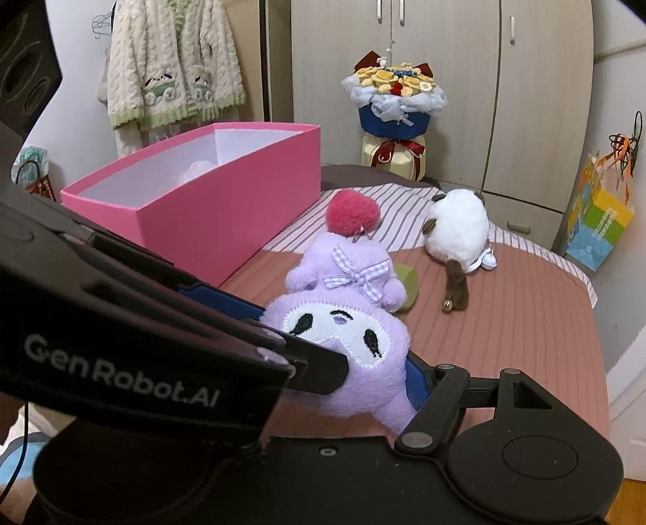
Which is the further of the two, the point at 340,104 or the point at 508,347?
the point at 340,104

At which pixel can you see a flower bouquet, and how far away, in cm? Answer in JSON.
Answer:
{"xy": [398, 109], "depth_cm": 62.8}

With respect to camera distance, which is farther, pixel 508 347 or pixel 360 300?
pixel 508 347

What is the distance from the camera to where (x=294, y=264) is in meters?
0.305

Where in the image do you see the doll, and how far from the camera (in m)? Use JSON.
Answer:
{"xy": [347, 323], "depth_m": 0.121}

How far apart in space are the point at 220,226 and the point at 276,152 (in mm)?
106

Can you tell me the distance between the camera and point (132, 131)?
790mm

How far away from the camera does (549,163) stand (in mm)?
749

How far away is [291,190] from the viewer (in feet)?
1.145

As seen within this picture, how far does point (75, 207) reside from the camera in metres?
0.217

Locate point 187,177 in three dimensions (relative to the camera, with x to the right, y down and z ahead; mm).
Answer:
(-219, -170, 416)

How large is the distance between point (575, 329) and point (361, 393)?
0.272m

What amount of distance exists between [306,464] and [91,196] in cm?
39.2

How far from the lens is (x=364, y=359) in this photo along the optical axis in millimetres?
116

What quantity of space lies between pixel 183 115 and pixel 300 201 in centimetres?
84.2

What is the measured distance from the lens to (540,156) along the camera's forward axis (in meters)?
0.751

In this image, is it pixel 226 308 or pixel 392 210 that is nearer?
pixel 226 308

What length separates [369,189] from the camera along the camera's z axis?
1.472ft

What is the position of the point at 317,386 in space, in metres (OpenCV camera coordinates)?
(-0.003, 0.036, 0.104)

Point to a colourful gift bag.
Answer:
[598,226]
